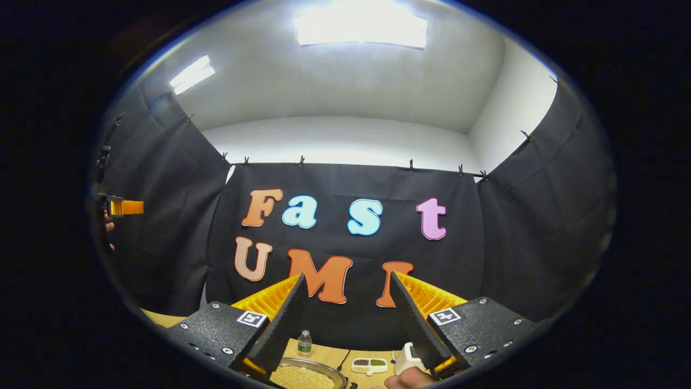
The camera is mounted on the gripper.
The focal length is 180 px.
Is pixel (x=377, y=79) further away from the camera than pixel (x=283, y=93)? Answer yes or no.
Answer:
No
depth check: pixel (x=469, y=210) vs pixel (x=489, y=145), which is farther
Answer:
It would be pixel (x=489, y=145).
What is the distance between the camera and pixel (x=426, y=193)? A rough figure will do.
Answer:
Close to 102cm.
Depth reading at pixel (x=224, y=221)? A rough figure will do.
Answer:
Around 103cm.
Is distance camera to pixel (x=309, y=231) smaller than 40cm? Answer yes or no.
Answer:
No
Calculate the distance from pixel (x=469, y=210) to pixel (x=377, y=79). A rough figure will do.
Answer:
The distance is about 220cm.
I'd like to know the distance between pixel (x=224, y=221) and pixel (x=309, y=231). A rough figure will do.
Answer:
Approximately 69cm.
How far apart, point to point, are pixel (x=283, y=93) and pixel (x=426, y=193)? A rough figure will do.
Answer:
It comes to 270cm.
